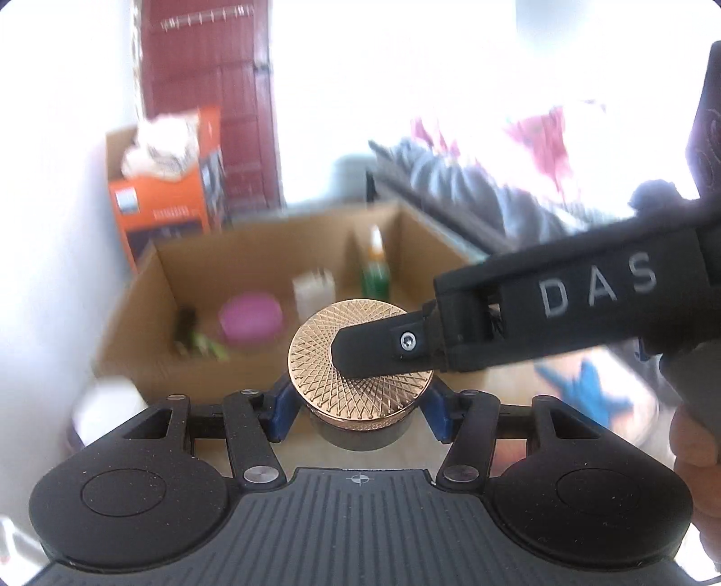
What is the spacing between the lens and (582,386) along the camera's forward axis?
0.946ft

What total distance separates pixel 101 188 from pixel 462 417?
1544mm

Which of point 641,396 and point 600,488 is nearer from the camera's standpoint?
point 600,488

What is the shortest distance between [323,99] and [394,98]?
442mm

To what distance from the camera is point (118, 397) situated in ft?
0.518

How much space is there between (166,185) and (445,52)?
1842 millimetres

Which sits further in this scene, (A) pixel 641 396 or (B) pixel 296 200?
(B) pixel 296 200

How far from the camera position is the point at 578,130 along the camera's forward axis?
59.8 cm

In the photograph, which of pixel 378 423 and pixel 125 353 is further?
pixel 125 353

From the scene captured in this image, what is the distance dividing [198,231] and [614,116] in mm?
1422

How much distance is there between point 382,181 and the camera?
4.256ft

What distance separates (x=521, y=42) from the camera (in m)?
2.053

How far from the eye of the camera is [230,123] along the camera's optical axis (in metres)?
1.658

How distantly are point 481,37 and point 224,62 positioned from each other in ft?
5.445

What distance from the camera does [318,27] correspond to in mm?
1469

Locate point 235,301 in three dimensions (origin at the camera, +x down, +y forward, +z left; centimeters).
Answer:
(0.5, 38.7, 15.2)

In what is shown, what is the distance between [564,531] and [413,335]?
0.065m

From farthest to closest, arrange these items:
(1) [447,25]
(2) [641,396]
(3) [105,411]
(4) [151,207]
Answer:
(1) [447,25] > (4) [151,207] > (2) [641,396] > (3) [105,411]

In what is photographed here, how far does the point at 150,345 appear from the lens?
272 mm

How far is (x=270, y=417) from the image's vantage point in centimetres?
9.7

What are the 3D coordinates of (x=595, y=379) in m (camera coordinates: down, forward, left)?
(0.089, 0.293, -0.251)

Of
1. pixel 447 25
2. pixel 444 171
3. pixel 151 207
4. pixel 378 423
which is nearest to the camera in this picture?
pixel 378 423

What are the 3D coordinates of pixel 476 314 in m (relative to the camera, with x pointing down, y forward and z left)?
(0.004, 0.074, -0.026)
